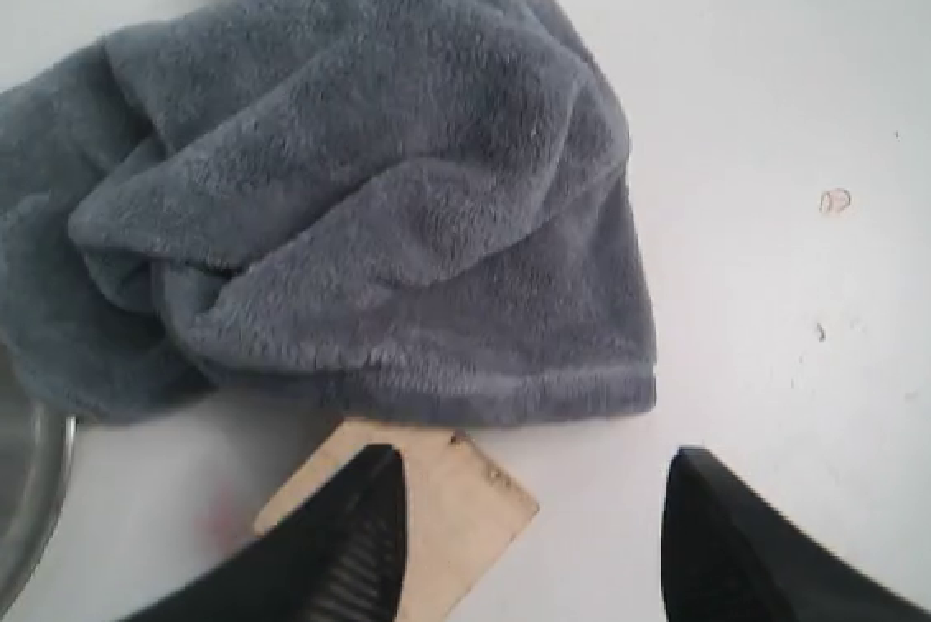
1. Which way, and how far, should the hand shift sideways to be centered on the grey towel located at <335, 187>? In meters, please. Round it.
I need to move sideways to line up with the grey towel located at <335, 187>, and the move is 0.07 m to the left.
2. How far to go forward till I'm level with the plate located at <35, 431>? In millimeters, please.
The forward offset of the plate located at <35, 431> from the gripper's fingertips along the gripper's axis is 243 mm.
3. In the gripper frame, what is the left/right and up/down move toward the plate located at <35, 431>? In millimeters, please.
To center the plate located at <35, 431> on the tool axis, the gripper moves 228 mm to the left and 109 mm down.
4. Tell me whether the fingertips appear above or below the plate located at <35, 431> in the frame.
In the frame, the fingertips are below the plate located at <35, 431>.
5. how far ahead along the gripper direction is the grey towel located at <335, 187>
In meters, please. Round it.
The grey towel located at <335, 187> lies ahead of the gripper tips, along the gripper axis, by 0.21 m.
